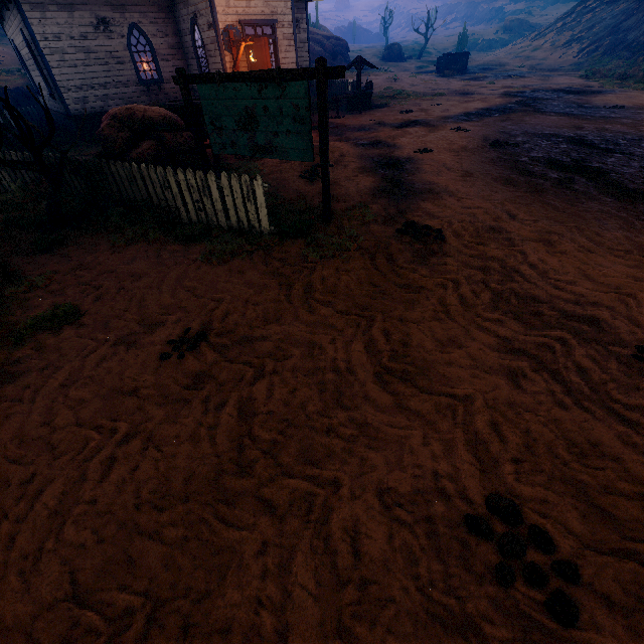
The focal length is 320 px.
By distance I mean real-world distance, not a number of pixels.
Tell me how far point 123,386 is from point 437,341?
10.7 ft

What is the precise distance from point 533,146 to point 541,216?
18.4 ft

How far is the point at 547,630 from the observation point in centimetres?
171

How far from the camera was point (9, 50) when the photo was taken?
30.5m

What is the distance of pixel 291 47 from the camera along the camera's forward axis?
15453 millimetres

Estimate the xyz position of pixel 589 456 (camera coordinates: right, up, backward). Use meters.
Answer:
(2.00, -1.00, -2.41)

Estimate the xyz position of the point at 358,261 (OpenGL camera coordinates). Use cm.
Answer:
(55, 91, -483)

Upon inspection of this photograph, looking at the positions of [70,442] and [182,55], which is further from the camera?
[182,55]

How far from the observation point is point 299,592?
1867 millimetres

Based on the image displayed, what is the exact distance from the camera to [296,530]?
83.7 inches

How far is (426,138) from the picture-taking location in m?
11.1

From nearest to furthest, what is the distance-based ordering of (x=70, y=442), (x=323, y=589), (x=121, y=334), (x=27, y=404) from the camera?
1. (x=323, y=589)
2. (x=70, y=442)
3. (x=27, y=404)
4. (x=121, y=334)

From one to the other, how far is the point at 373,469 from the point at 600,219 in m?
6.08

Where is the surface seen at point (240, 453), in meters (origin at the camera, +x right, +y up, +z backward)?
(-0.66, -1.06, -2.61)

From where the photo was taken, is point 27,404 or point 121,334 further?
point 121,334

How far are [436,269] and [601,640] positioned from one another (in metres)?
3.78

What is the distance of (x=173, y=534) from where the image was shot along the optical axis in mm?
2143

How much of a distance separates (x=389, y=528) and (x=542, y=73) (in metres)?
39.5

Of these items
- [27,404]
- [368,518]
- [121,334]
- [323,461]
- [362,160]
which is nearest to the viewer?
[368,518]

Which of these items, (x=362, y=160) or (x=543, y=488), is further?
(x=362, y=160)

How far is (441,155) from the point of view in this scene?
30.4 ft

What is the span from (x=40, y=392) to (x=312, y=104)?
22728 mm

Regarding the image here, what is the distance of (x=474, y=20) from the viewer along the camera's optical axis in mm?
67812
